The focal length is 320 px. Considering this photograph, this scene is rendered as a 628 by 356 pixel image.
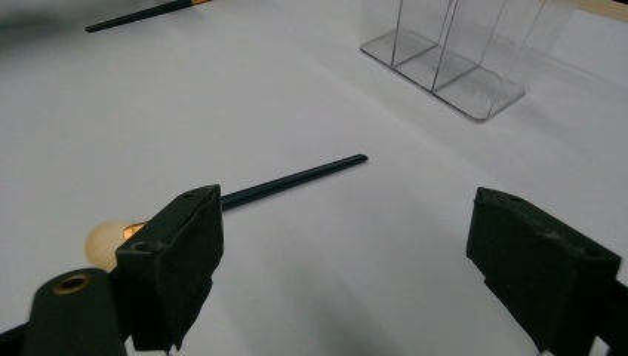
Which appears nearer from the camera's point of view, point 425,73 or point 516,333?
point 516,333

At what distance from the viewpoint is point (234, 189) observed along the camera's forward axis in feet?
0.640

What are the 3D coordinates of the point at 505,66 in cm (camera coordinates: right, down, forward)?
(11.2, -6.5, 18.6)

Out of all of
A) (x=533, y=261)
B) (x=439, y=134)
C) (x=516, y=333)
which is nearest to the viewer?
(x=533, y=261)

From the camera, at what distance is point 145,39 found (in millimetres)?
321

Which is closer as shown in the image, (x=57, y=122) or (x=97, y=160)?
(x=97, y=160)

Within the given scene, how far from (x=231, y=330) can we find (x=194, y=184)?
92 mm

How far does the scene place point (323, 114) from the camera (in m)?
0.231

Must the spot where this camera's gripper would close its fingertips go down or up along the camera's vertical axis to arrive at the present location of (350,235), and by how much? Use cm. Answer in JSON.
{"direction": "down", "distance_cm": 2.4}

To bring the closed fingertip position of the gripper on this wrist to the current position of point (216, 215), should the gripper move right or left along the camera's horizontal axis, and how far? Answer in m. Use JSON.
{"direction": "left", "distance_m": 0.035}

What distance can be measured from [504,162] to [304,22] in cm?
22.7

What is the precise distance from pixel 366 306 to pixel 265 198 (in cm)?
8.2

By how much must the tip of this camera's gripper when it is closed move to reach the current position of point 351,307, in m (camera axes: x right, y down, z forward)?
(0.009, 0.053, 0.035)

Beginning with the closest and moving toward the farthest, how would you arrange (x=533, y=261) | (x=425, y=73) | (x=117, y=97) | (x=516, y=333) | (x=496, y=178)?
(x=533, y=261)
(x=516, y=333)
(x=496, y=178)
(x=425, y=73)
(x=117, y=97)

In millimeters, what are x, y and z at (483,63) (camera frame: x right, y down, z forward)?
(103, -70, 194)

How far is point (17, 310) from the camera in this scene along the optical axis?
0.517 feet

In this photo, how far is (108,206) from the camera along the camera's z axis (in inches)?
7.63

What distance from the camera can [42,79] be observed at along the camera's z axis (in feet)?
0.946

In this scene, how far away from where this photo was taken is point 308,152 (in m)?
0.209

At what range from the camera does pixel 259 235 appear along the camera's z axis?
0.572 feet

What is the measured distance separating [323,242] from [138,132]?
163mm

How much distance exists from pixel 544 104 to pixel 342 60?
0.503 feet

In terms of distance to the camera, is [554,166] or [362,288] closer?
[362,288]

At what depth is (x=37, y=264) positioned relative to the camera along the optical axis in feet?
0.567

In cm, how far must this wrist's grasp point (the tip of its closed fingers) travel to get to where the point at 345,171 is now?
8.6

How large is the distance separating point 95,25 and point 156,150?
0.223m

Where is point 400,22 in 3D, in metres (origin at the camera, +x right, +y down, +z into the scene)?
(0.062, -0.111, 0.230)
